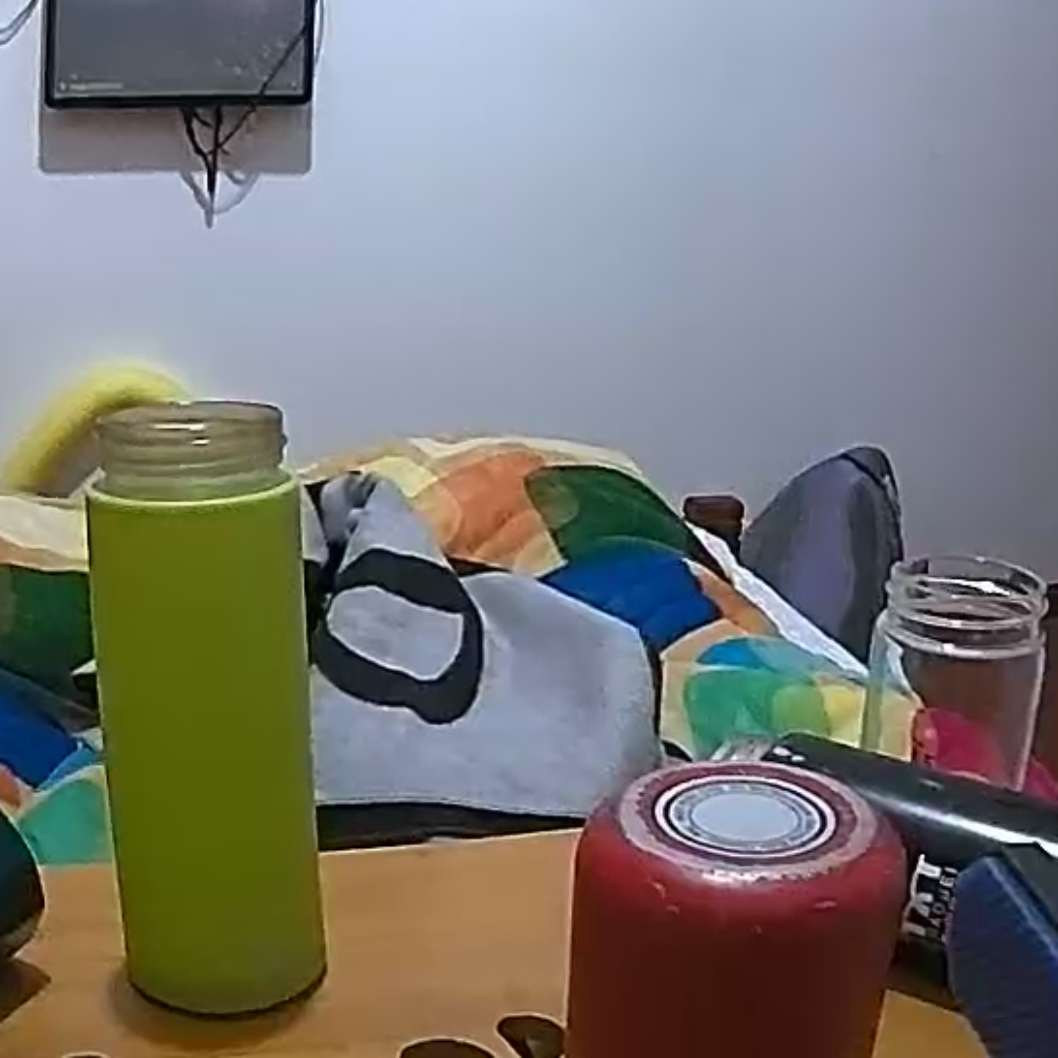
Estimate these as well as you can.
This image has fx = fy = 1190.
Operator: Does the red cup @ 725,1047 come before or after the image centre in a left-to-right scan?
1) after
2) before
Robot: 1) after
Operator: If my eyes are on the green cup @ 202,706 and I'm where the camera is, should I glance right or left to spot the red cup @ 725,1047?
1) right
2) left
Robot: 1) right
Operator: Suppose we store range-from-camera for the green cup @ 202,706 and the red cup @ 725,1047. Which gets the maximum of the two ranges, the red cup @ 725,1047 or the green cup @ 202,706?
1) the red cup
2) the green cup
Robot: 2) the green cup
